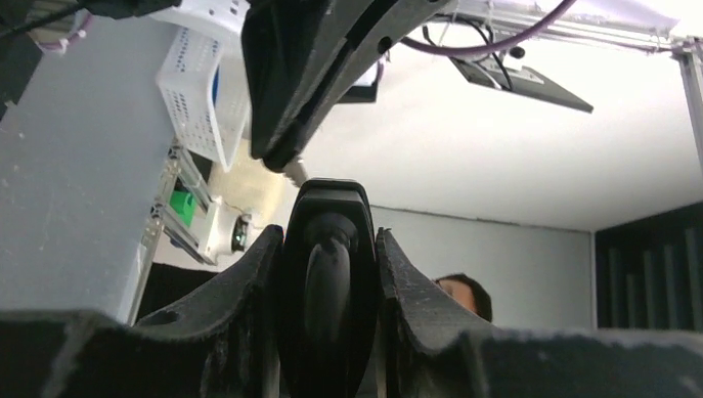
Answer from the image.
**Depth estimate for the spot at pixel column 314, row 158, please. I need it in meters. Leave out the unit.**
2.10

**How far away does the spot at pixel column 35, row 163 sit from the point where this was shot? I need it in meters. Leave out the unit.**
0.47

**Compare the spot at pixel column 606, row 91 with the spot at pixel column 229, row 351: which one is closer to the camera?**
spot at pixel column 229, row 351

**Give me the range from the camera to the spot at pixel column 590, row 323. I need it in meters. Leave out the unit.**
2.71

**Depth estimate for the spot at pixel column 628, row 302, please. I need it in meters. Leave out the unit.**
2.44

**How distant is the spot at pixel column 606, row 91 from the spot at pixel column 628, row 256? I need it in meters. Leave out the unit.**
1.60

